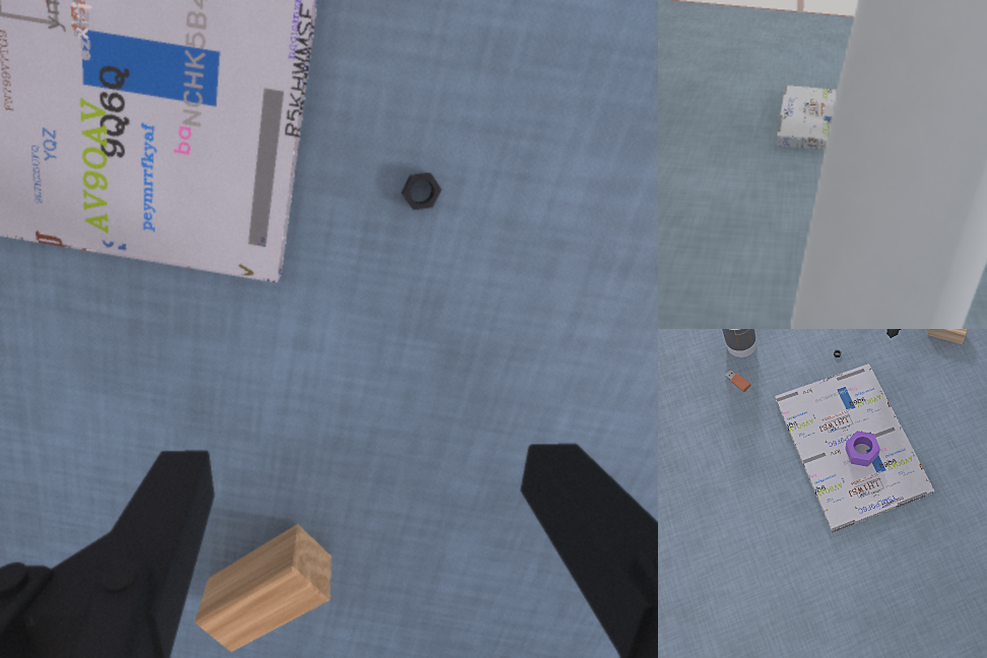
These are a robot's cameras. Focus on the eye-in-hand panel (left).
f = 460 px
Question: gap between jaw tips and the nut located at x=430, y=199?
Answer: about 8 centimeters

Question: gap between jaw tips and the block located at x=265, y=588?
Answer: about 11 centimeters

